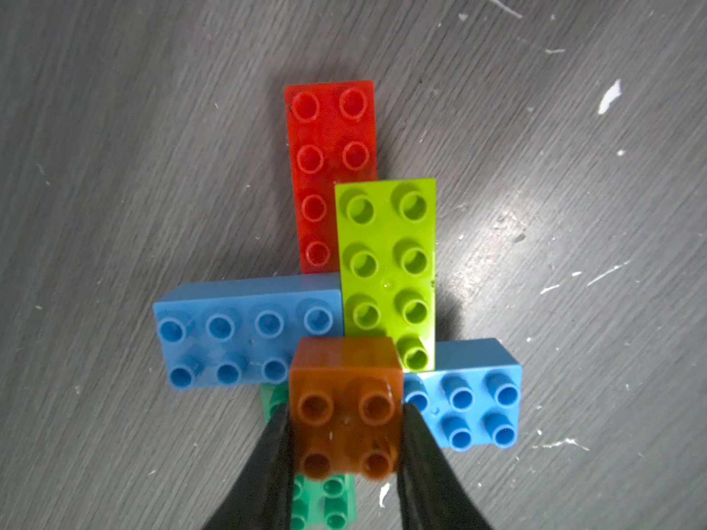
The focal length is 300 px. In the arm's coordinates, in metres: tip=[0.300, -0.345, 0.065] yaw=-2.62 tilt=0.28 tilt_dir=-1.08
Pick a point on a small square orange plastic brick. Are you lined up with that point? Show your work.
Small square orange plastic brick: pixel (347, 376)
Going straight down, the gripper lands at: (341, 422)
Error right in the picture ≈ 0.001 m
Error up in the picture ≈ 0.025 m
Picture right, in the arm's axes = (cos(yaw), sin(yaw)) = (cos(-2.62), sin(-2.62)) = (-0.867, -0.498)
Picture up, in the arm's axes = (-sin(yaw), cos(yaw)) = (0.498, -0.867)
Move = error right × picture right + error up × picture up = 0.001 × (-0.867, -0.498) + 0.025 × (0.498, -0.867) = (0.012, -0.022) m
Goal = tip + move = (0.300, -0.345) + (0.012, -0.022) = (0.312, -0.367) m
Distance to move = √(0.012² + (-0.022)²) = 0.025 m
Lined up (within 0.02 m)? 0.025 ≥ 0.02, so no
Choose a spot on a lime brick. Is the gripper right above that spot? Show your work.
Lime brick: pixel (385, 210)
Going straight down, the gripper lands at: (341, 422)
Error right in the picture ≈ 0.012 m
Error up in the picture ≈ 0.063 m
Picture right, in the arm's axes = (cos(yaw), sin(yaw)) = (cos(-2.62), sin(-2.62)) = (-0.867, -0.498)
Picture up, in the arm's axes = (-sin(yaw), cos(yaw)) = (0.498, -0.867)
Move = error right × picture right + error up × picture up = 0.012 × (-0.867, -0.498) + 0.063 × (0.498, -0.867) = (0.021, -0.061) m
Goal = tip + move = (0.300, -0.345) + (0.021, -0.061) = (0.321, -0.406) m
Distance to move = √(0.021² + (-0.061)²) = 0.065 m
Lined up (within 0.02 m)? 0.065 ≥ 0.02, so no
